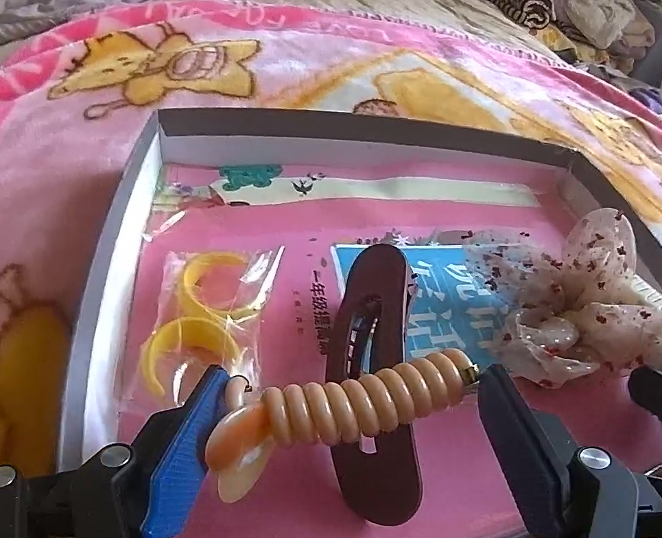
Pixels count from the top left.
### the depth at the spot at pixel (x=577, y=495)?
6.1 centimeters

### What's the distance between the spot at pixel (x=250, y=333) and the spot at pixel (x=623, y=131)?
59.4 centimeters

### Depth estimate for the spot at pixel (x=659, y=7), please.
117.6 centimeters

